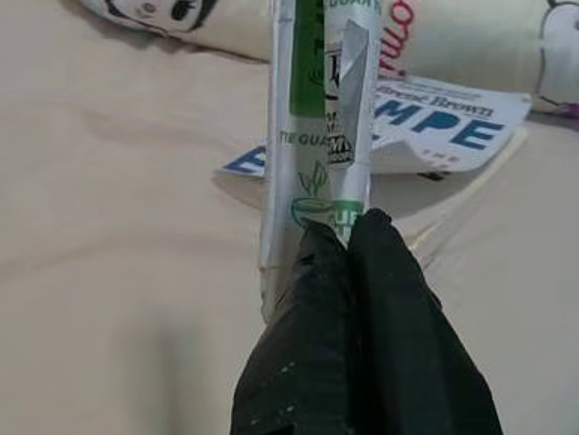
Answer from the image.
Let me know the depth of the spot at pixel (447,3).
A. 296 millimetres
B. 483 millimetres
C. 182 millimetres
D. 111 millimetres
B
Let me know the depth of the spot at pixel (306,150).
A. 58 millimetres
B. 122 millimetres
B
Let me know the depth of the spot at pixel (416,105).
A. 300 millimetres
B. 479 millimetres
B
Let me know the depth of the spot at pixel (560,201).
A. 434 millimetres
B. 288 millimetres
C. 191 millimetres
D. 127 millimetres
A
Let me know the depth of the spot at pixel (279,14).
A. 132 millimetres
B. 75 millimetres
A
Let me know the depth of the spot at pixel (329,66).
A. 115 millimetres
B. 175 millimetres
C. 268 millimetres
A
